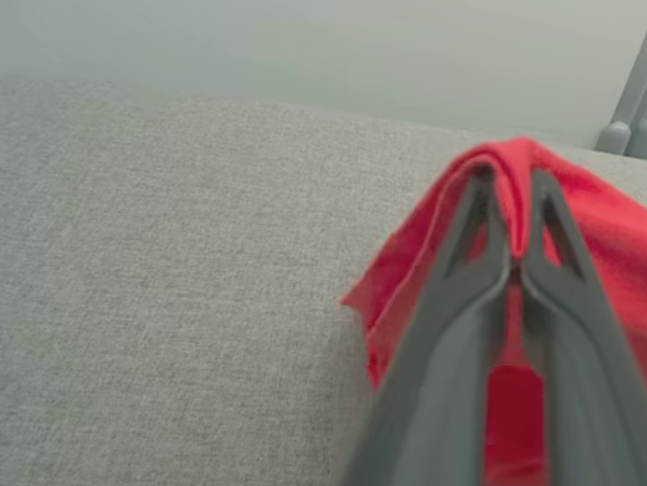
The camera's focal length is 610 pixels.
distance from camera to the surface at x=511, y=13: 0.60 meters
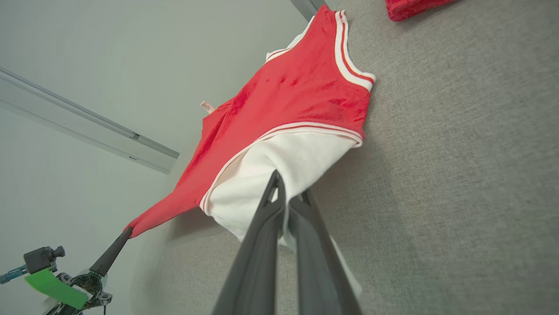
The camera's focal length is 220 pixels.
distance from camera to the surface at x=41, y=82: 0.81 meters
